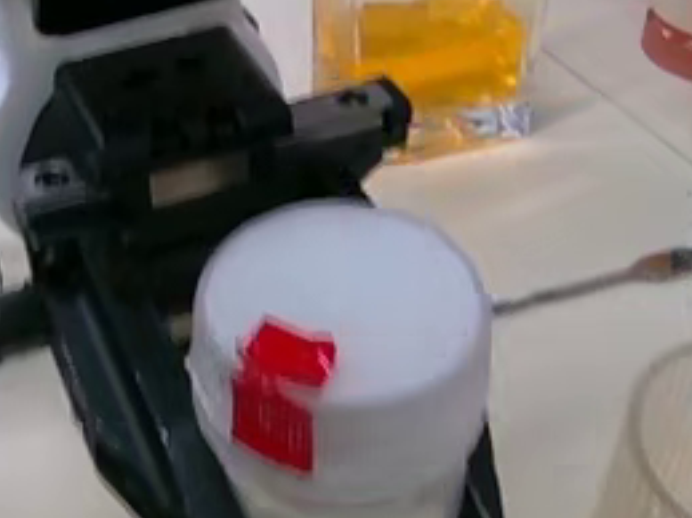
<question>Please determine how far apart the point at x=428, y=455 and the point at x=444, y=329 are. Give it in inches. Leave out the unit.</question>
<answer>0.6</answer>
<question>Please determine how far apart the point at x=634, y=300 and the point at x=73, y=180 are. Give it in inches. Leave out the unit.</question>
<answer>11.3</answer>
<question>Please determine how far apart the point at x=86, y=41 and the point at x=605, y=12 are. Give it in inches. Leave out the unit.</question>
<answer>17.9</answer>
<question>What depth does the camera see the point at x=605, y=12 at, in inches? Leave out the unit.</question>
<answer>23.3</answer>
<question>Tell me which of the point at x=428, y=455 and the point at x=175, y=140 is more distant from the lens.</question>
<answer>point at x=175, y=140</answer>
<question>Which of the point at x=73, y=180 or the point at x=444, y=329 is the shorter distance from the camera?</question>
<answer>point at x=444, y=329</answer>
